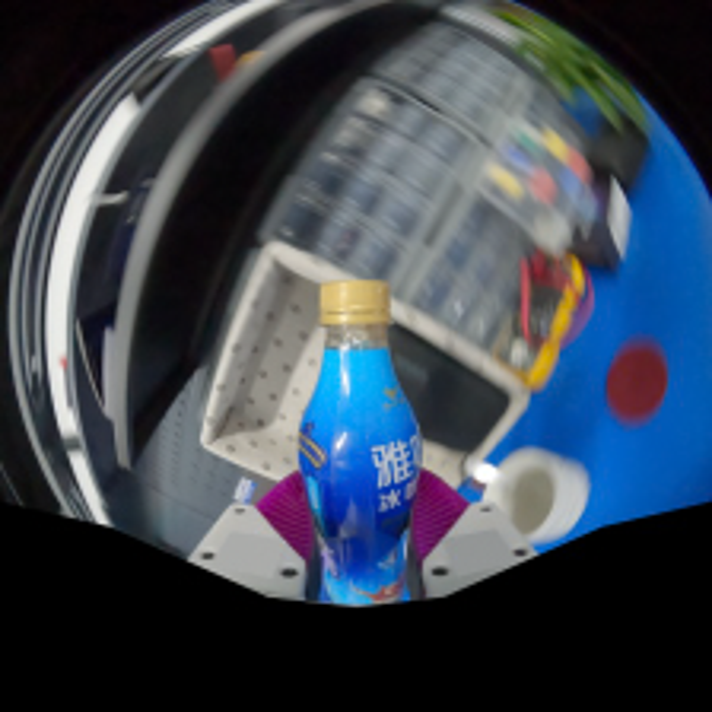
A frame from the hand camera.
Ranking the long grey-white tabletop at pixel x=163, y=208 and the shallow cream-coloured tray at pixel x=281, y=398 by depth, the farther comes out as the shallow cream-coloured tray.
Out of the large white keyboard-like slab at pixel x=430, y=198 and the pale yellow cap at pixel x=354, y=303, closest to the camera is the pale yellow cap.
The camera is separated from pixel x=230, y=284 by 46.7 cm.
Between pixel x=294, y=144 and pixel x=297, y=201, the more distant from the lens is pixel x=294, y=144.
Of pixel x=465, y=389 and pixel x=220, y=271, the more remote from the camera is pixel x=220, y=271.
Between the long grey-white tabletop at pixel x=163, y=208 and pixel x=220, y=271, the distance is 29.3 cm.
The segment joining the shallow cream-coloured tray at pixel x=281, y=398 and the pale yellow cap at pixel x=354, y=303 has a length of 29.0 cm.
